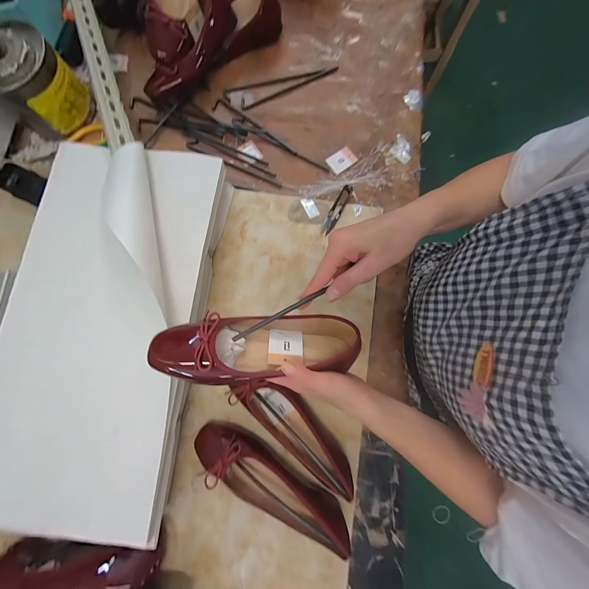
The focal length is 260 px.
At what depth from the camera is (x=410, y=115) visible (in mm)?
512

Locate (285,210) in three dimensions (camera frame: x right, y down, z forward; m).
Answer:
(-0.016, -0.154, 0.468)

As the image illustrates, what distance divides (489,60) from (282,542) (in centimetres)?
211.9

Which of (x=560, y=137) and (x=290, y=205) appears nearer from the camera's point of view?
(x=560, y=137)

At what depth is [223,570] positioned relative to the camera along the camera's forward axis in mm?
379

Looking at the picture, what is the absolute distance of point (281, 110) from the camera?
52.2 centimetres

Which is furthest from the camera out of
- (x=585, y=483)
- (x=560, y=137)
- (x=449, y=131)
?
(x=449, y=131)

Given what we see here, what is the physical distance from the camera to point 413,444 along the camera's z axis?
295 mm

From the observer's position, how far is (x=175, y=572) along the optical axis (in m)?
0.38

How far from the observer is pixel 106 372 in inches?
15.54

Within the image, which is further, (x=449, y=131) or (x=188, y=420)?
(x=449, y=131)

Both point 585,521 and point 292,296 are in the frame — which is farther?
point 292,296

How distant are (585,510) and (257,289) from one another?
40.9cm

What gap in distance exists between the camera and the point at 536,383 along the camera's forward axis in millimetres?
179

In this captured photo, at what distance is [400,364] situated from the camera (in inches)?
16.83

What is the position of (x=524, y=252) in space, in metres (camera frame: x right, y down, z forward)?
(0.199, -0.037, 0.222)

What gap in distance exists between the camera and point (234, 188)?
474 mm

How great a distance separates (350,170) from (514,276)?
35.6cm

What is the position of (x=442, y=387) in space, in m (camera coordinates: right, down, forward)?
(0.168, 0.105, 0.290)

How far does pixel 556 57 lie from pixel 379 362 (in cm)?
203.6

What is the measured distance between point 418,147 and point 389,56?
0.794ft

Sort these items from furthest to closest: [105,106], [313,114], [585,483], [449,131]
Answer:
[449,131], [313,114], [105,106], [585,483]

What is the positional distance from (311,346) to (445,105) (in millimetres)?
1780
